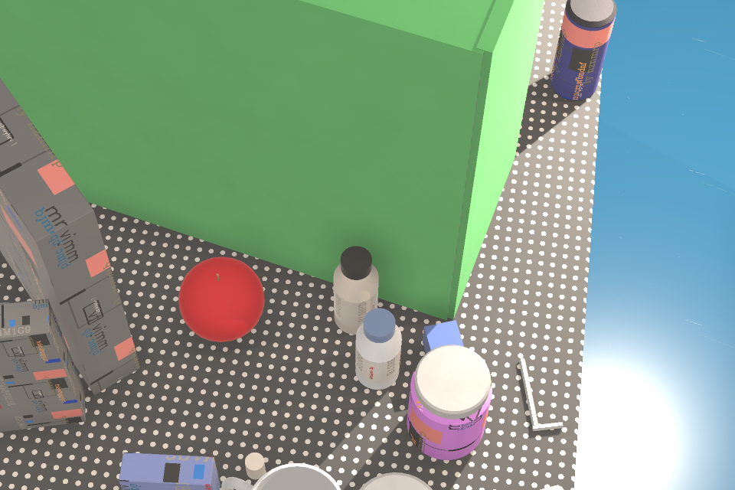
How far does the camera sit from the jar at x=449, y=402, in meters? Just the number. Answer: 1.20
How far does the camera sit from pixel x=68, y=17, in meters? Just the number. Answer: 1.16
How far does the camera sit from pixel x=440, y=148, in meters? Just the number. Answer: 1.12
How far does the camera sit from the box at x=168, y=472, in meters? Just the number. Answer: 1.20
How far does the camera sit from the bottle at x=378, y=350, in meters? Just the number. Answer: 1.26
